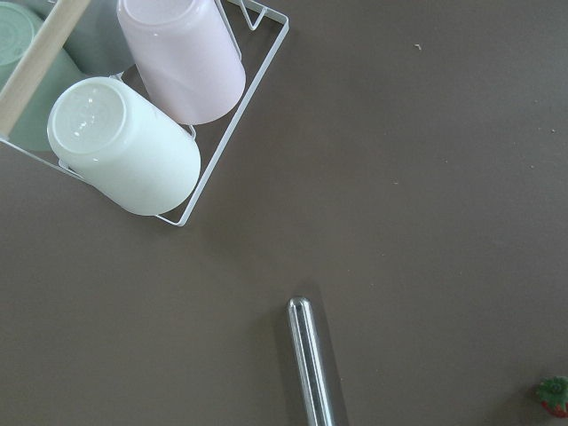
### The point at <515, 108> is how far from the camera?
about 39.0 cm

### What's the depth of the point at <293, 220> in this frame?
about 38.2 cm

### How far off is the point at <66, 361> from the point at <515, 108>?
about 47.6 cm

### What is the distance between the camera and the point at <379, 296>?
about 36.9 cm

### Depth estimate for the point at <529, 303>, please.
about 36.3 cm

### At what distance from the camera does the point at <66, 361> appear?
about 37.1 cm

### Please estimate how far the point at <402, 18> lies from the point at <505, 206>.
about 20.7 cm

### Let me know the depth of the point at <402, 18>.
about 40.7 cm

